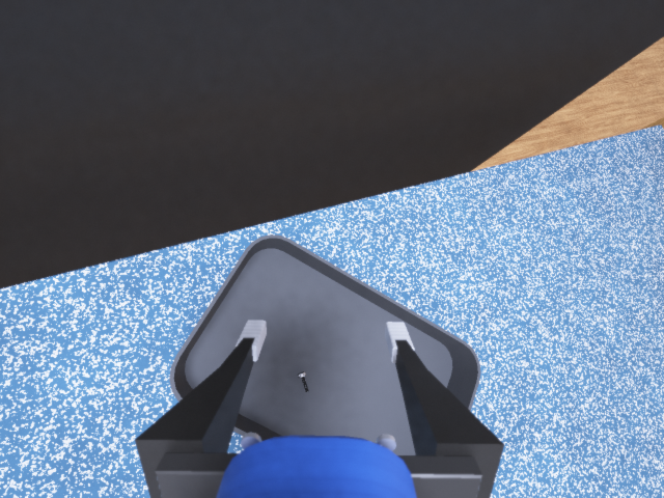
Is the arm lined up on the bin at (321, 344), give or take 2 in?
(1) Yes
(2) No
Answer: (2)
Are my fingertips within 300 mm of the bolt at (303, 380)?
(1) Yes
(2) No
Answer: (1)
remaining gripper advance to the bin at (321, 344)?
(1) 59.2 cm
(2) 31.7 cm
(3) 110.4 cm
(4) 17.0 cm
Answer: (4)
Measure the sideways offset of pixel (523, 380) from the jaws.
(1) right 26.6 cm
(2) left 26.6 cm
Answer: (1)
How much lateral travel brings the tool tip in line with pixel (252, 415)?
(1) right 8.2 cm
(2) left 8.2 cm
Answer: (2)
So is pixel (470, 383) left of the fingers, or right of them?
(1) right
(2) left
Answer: (1)
